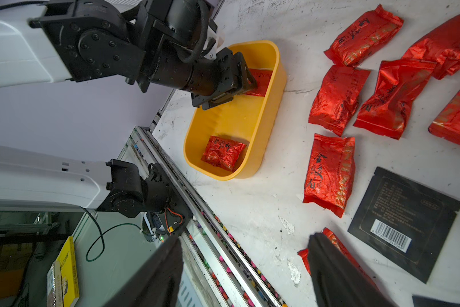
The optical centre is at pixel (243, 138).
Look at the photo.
**Question:** pos of the red sachet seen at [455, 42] relative to cam, x right, y down, z forward, in centimetres
**Answer:** 24.4, -9.8, 22.0

